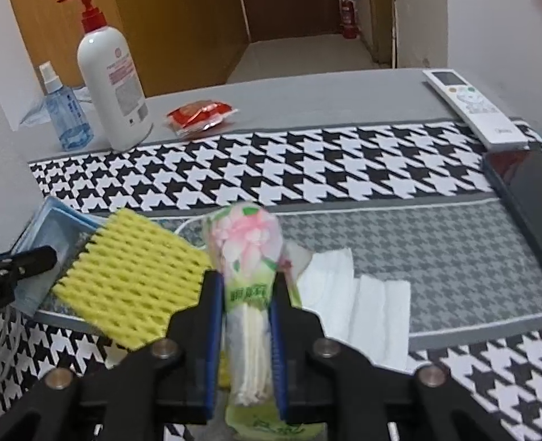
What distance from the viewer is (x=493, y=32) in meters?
0.941

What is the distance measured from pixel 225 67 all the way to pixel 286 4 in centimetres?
130.0

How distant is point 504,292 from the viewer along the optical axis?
0.177m

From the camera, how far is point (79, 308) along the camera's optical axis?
0.502 feet

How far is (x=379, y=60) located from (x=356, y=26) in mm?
903

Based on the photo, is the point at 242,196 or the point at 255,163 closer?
the point at 242,196

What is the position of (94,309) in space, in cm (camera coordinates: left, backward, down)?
(8.7, -15.5, 4.7)

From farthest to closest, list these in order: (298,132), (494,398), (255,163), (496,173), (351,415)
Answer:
(298,132) → (255,163) → (496,173) → (494,398) → (351,415)

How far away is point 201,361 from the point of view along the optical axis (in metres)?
0.075

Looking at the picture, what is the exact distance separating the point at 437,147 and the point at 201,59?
2136mm

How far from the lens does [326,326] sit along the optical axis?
182 mm

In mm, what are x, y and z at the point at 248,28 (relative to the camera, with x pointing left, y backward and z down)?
(221, -3397, -2087)

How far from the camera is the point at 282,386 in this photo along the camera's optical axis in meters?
0.072

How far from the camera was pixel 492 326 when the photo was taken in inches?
6.45

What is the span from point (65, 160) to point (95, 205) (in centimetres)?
15.3

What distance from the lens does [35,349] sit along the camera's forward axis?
19.1 cm

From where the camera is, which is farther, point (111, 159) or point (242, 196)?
point (111, 159)

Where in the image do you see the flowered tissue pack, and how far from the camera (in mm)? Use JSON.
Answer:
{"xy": [249, 260], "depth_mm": 113}

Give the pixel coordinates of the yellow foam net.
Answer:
(135, 283)
